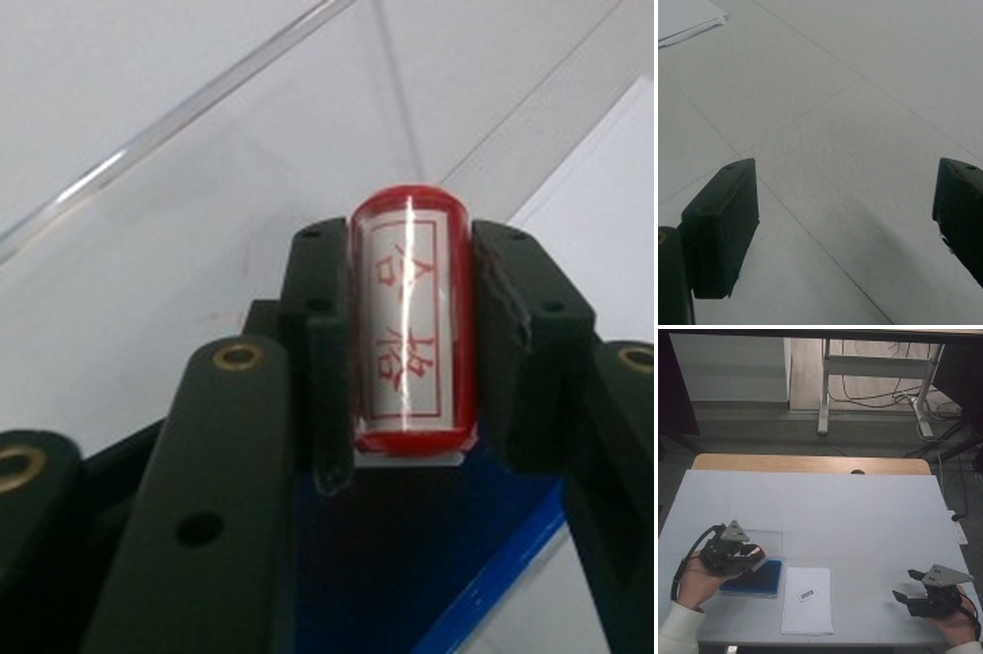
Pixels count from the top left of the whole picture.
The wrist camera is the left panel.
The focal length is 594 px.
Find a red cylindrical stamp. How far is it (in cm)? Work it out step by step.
Position in the image: (413, 328)
Endpoints: (409, 186), (415, 458)
Size in the image = sqrt((415 - 409)^2 + (458 - 186)^2) = 272 px
True size: about 4.9 cm
Distance from the camera = focal length * true size / size in the image = 594 * 4.9 / 272 = 10.7 cm
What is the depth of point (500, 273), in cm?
9.6
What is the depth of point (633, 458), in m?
0.066
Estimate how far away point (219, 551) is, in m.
0.052
